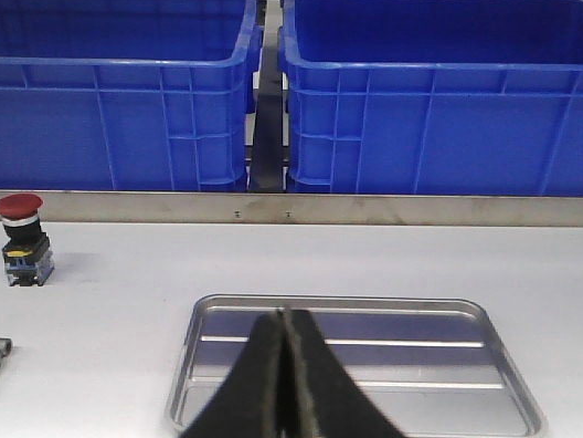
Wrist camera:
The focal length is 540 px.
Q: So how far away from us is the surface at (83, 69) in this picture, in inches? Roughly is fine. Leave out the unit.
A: 20
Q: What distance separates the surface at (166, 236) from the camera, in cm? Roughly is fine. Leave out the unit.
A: 58
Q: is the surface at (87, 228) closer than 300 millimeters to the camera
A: No
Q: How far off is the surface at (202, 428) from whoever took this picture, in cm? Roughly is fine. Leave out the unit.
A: 7
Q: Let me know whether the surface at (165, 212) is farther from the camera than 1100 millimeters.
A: No
